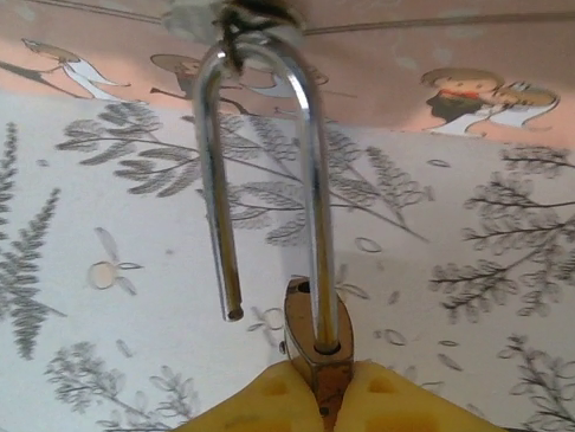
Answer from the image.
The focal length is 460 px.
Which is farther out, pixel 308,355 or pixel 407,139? pixel 407,139
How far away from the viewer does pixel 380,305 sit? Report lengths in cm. 11.4
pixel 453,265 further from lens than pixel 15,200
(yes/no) No
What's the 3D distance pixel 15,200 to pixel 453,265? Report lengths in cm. 12.9
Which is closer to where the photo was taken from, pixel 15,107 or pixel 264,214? pixel 264,214
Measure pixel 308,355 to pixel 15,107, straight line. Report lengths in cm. 12.6
